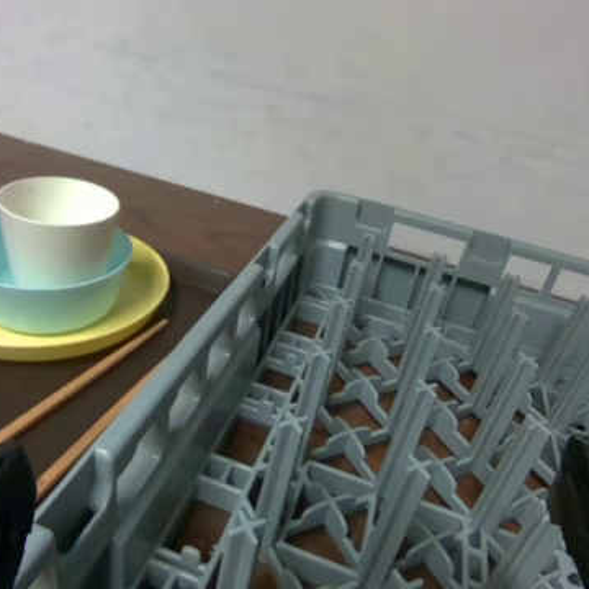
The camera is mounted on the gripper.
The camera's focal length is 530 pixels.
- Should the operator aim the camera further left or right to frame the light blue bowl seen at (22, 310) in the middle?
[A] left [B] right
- [A]
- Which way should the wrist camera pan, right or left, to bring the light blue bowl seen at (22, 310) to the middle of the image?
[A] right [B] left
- [B]
